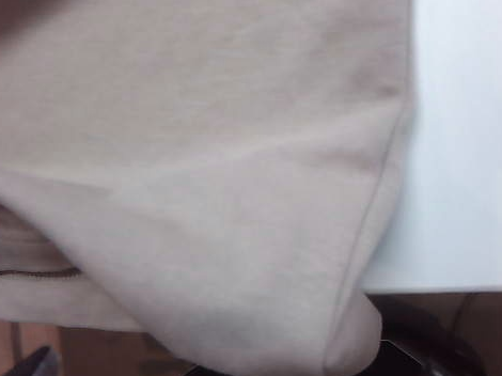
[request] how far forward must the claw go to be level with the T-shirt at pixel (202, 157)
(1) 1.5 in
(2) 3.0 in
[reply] (2) 3.0 in
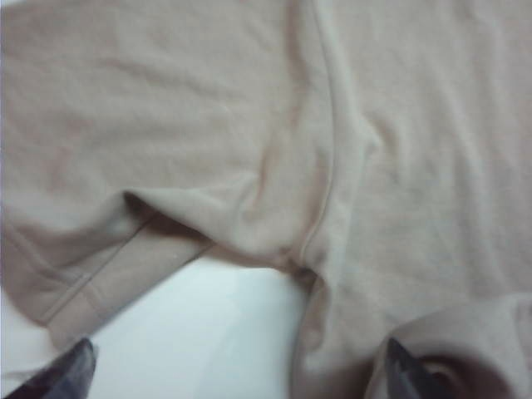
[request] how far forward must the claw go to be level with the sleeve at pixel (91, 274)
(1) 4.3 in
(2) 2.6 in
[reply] (2) 2.6 in
